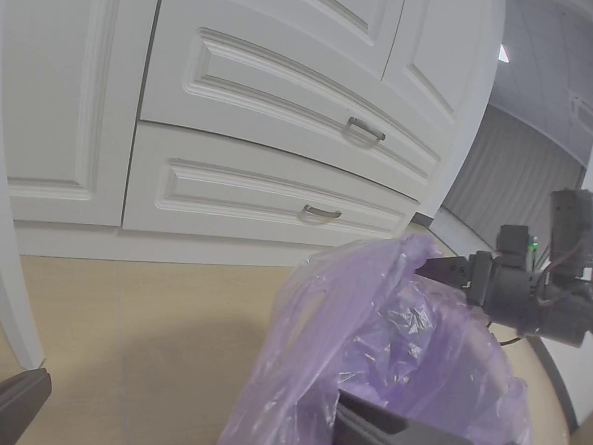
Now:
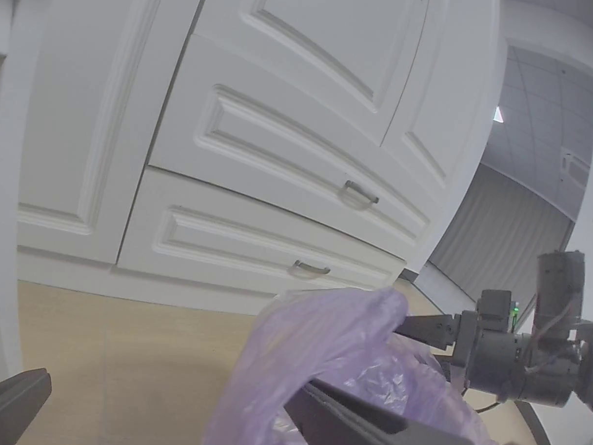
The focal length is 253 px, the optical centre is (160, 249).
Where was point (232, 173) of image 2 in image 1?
[228, 119]
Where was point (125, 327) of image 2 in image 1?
[138, 288]
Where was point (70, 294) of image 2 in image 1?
[81, 263]
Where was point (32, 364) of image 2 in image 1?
[51, 334]
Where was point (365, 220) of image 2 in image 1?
[372, 159]
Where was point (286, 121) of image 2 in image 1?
[278, 59]
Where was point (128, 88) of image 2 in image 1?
[108, 45]
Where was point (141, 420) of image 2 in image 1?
[161, 377]
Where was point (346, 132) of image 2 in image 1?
[344, 67]
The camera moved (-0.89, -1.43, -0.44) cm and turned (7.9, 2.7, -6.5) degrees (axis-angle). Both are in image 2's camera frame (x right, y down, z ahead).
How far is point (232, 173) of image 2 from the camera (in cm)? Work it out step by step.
In image 1: (228, 119)
Lens distortion: too large to triangulate
Depth by eye ≈ 36.1 cm
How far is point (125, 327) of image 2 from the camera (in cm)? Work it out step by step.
In image 1: (138, 288)
Lens distortion: small
With the camera's turn undone = (138, 288) rotated by (-7.9, -2.7, 6.5) degrees = (119, 321)
Shift in x = 119 - 125 = -6 px, too small to triangulate
Depth by eye ≈ 43.3 cm
